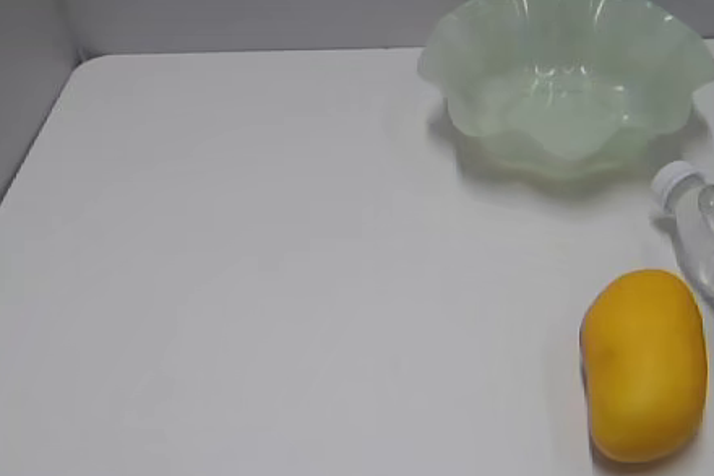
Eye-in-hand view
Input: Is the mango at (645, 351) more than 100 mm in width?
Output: No.
